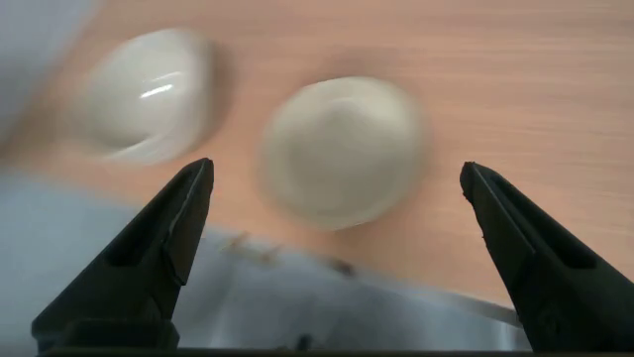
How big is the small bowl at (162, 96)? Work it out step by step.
True size ≈ 14.7 cm
Opposite edges: (78, 96), (210, 96)
Size in pixels = 210 - 78 = 132 px
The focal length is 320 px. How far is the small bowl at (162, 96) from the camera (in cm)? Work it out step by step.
Distance from the camera = focal length × true size / size in pixels = 320 × 14.7 / 132 = 35.6 cm
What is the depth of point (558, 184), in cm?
24.1
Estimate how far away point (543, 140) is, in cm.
25.5
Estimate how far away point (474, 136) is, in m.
0.273
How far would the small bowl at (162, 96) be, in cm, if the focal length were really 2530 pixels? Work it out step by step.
Distance from the camera = focal length × true size / size in pixels = 2530 × 14.7 / 132 = 281.8 cm
